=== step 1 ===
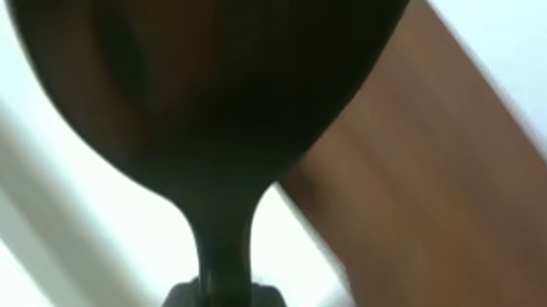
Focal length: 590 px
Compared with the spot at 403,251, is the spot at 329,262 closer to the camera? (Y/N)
Y
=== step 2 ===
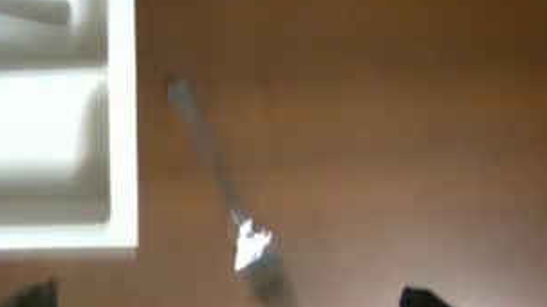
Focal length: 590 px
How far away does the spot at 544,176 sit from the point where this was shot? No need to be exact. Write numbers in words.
Four hundred sixty-seven millimetres
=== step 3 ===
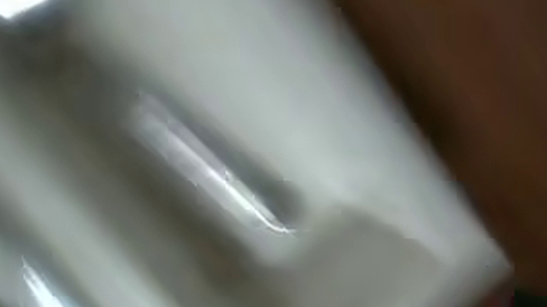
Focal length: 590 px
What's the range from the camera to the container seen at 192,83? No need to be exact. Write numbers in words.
Two hundred sixty-three millimetres
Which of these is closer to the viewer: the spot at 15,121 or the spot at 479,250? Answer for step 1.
The spot at 15,121
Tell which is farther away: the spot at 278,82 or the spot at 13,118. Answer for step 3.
The spot at 278,82
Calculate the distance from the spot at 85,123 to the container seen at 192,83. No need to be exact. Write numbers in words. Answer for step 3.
Fifty-one millimetres
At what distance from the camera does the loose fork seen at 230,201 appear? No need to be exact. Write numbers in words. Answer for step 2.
Four hundred forty-one millimetres
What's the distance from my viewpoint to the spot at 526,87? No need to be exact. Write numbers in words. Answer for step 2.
Four hundred sixty-three millimetres
